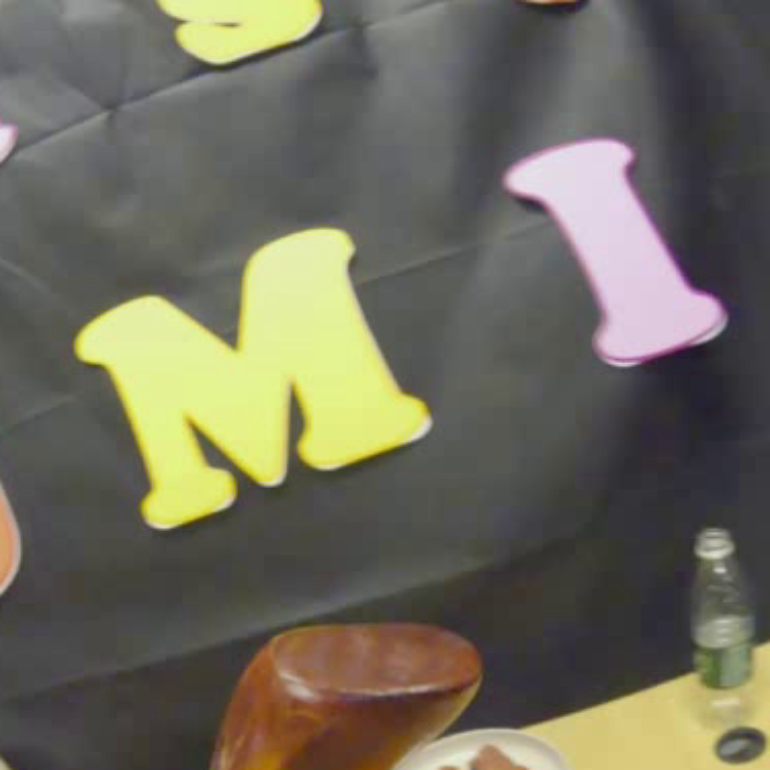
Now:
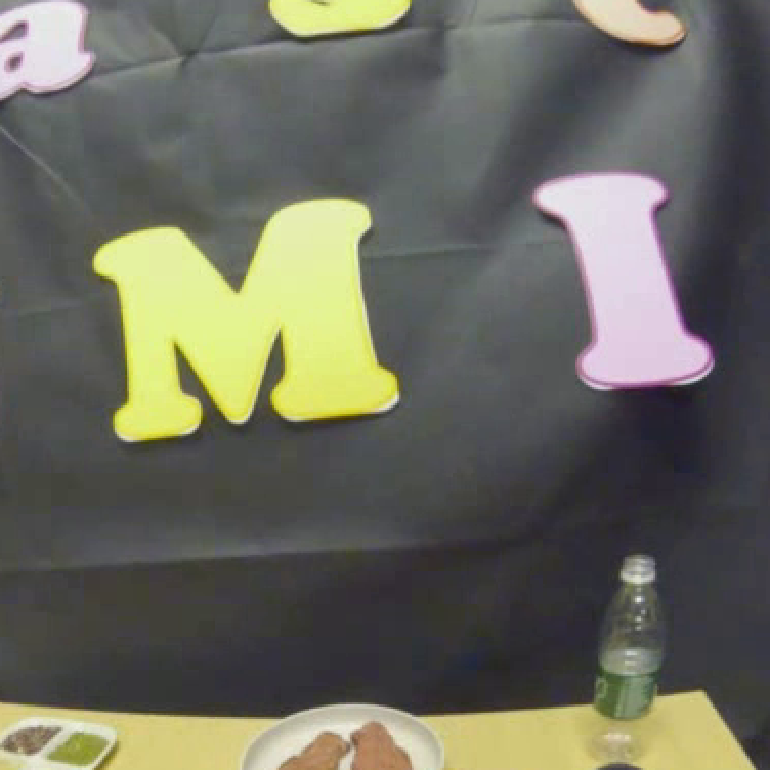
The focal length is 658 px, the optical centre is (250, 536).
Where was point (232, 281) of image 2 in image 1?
[227, 339]
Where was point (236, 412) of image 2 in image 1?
[268, 474]
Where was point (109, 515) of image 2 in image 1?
[163, 605]
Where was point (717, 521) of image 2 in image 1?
[760, 462]
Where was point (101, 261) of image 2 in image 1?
[84, 346]
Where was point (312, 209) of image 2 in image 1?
[288, 245]
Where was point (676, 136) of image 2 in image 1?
[618, 91]
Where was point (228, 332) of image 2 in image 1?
[238, 393]
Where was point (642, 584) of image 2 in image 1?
[721, 557]
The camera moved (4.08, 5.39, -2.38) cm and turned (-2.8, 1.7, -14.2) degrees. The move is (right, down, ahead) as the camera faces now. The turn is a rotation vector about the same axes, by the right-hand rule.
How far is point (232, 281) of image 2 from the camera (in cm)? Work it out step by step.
In image 1: (227, 339)
Lens distortion: too large to triangulate
Estimated depth ≈ 74.9 cm
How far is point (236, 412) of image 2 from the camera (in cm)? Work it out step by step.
In image 1: (268, 474)
Lens distortion: too large to triangulate
Estimated depth ≈ 77.9 cm
